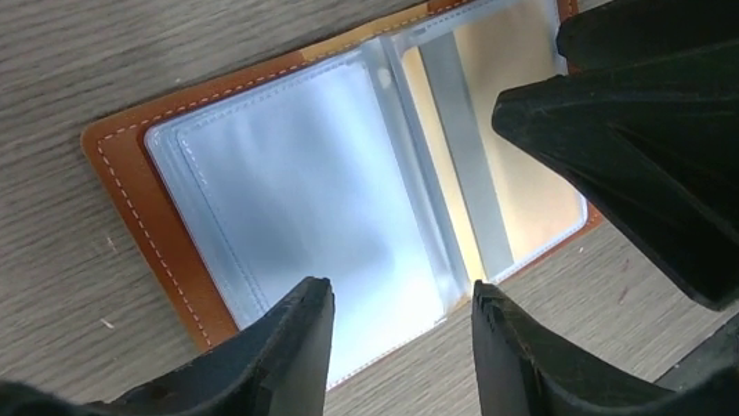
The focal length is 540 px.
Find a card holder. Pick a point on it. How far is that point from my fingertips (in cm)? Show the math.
Where the fingertips would meet: pixel (400, 293), depth ~ 14.9 cm
Card holder: pixel (346, 161), depth ~ 15.6 cm
Ahead = object depth - fingertip depth = 15.6 - 14.9 = 0.7 cm
Right of the fingertips ~ -1.6 cm
Down from the fingertips ~ -3.7 cm
Straight-line distance = sqrt(ahead**2 + right**2 + down**2) = sqrt(0.7**2 + (-1.6)**2 + (-3.7)**2) = 4.1 cm
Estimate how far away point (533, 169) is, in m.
0.191
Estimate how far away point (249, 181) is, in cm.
14.5
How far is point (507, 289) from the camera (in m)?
0.215
